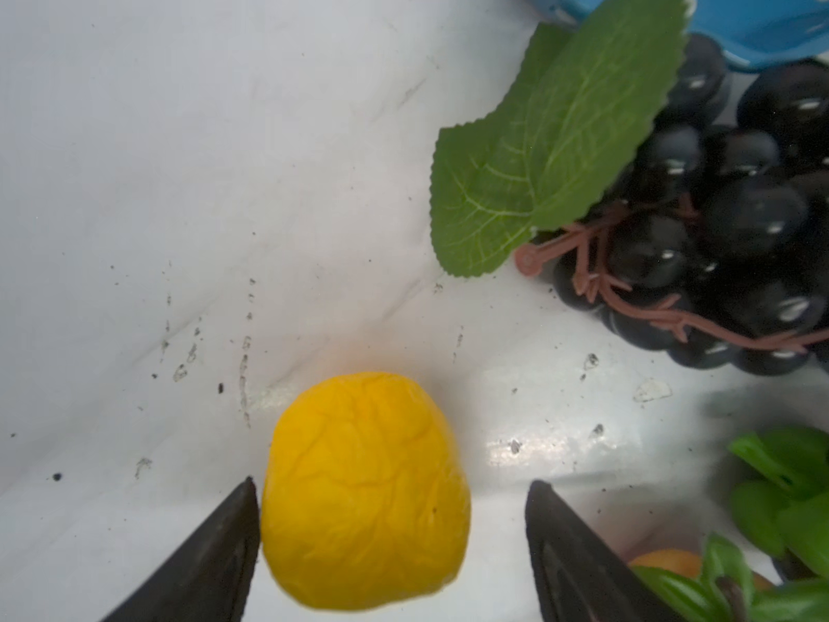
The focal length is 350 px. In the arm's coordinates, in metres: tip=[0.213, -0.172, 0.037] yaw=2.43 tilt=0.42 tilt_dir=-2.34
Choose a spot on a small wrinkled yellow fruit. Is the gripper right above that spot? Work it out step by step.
Small wrinkled yellow fruit: at (365, 517)
Going straight down, the gripper lands at: (394, 502)
Error right in the image ≈ -0.007 m
Error up in the image ≈ 0.008 m, after correcting for the viewing angle (in raw pixels, the point is below the landing spot)
Image right, in the arm's axes = (cos(yaw), sin(yaw)) = (cos(2.43), sin(2.43)) = (-0.757, 0.653)
Image up, in the arm's axes = (-sin(yaw), cos(yaw)) = (-0.653, -0.757)
Move = error right × image right + error up × image up = -0.007 × (-0.757, 0.653) + 0.008 × (-0.653, -0.757) = (0.000, -0.011) m
Goal = tip + move = (0.213, -0.172) + (0.000, -0.011) = (0.213, -0.183) m
Distance to move = √(0.000² + (-0.011)²) = 0.011 m
Lined up (within 0.02 m)? 0.011 < 0.02, so yes
